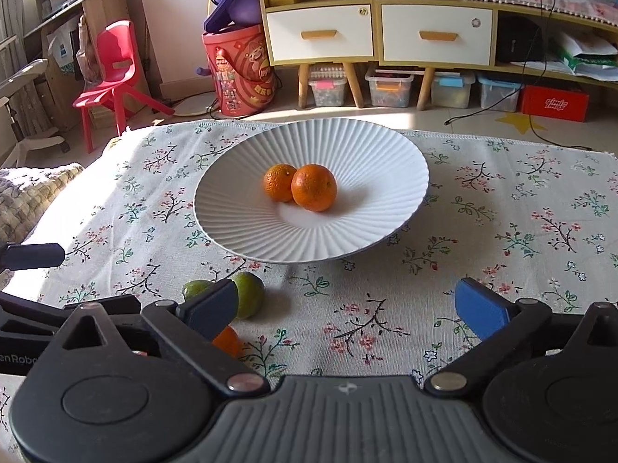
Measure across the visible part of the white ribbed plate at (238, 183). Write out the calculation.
True size ≈ 20.1 cm
Opposite edges: (194, 205), (428, 176)
Apparent size = √((428 - 194)² + (205 - 176)²) = 236 px
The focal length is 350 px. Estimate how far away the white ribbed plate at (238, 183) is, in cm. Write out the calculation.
Depth = focal length × true size / apparent size = 350 × 20.1 / 236 = 29.8 cm
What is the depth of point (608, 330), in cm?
6.6
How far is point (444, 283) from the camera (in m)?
0.250
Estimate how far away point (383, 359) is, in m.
0.204
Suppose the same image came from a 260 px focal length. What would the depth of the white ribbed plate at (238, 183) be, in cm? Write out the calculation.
Depth = focal length × true size / apparent size = 260 × 20.1 / 236 = 22.1 cm
